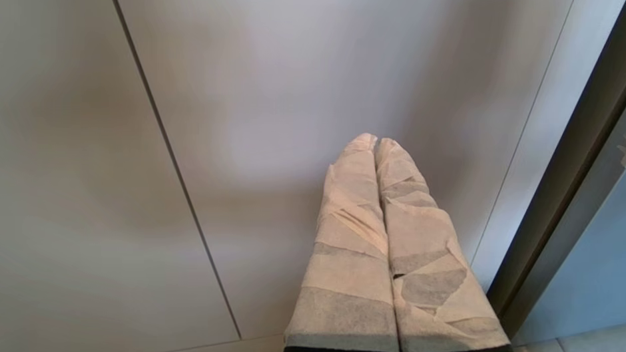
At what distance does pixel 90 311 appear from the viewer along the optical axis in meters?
0.685

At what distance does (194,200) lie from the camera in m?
0.551

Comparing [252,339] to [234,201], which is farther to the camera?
[252,339]

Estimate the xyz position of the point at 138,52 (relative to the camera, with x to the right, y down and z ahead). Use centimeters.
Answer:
(-15.7, -11.2, 39.9)

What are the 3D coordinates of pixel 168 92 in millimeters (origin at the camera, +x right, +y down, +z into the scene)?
(-142, -82, 434)

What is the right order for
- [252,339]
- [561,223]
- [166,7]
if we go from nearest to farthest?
[166,7]
[561,223]
[252,339]

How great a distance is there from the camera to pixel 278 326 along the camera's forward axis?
85.3 cm

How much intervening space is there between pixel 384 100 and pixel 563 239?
423mm

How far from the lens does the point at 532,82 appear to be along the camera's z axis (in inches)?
20.18

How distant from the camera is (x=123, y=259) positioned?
0.606 m

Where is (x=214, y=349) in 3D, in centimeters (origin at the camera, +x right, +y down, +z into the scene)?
(-19.7, 34.6, 88.1)

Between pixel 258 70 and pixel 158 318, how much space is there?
503 mm

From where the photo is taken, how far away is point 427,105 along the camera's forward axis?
0.509m

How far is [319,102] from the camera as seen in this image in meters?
0.478

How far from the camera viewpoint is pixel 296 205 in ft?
1.952

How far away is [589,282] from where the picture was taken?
0.774 meters

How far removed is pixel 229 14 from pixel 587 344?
1.061 m

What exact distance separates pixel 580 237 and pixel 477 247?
0.577ft

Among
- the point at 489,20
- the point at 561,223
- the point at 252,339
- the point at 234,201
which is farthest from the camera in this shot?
the point at 252,339

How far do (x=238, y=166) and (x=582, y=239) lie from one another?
0.532 m

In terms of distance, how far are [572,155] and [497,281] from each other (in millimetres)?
389

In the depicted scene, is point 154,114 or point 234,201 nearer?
point 154,114
